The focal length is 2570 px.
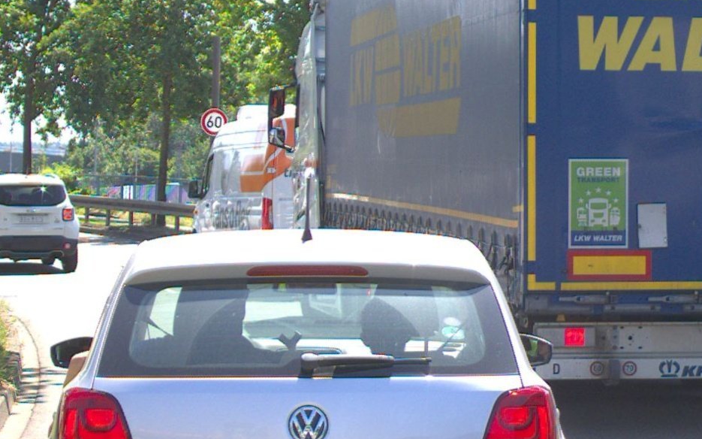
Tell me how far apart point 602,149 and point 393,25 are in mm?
9188

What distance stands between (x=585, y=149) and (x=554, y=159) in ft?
0.72

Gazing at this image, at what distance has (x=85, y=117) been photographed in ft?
252

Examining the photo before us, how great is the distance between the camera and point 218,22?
2442 inches

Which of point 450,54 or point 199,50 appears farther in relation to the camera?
point 199,50

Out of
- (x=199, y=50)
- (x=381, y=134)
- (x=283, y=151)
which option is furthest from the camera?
(x=199, y=50)

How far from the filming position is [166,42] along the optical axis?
6173cm

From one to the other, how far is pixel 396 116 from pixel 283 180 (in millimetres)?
13442

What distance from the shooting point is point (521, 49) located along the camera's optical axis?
1782cm

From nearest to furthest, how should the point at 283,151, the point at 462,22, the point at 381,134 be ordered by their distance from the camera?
the point at 462,22, the point at 381,134, the point at 283,151

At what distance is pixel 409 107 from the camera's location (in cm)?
2453

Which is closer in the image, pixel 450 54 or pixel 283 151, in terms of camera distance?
pixel 450 54

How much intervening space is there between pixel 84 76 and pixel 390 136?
47.5m

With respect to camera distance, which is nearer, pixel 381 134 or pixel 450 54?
pixel 450 54

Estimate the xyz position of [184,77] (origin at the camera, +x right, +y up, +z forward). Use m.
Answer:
(-4.00, 3.36, 61.85)

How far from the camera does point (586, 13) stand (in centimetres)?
1678

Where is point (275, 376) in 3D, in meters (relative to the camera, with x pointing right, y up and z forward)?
(-0.25, -0.52, 8.59)

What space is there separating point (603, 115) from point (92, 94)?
181ft

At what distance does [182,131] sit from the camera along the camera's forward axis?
64170mm

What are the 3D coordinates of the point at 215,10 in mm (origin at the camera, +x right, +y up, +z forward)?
(-3194, 4888, 60877)

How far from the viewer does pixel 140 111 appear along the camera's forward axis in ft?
248

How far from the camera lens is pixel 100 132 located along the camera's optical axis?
7147cm

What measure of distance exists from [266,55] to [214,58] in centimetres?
214
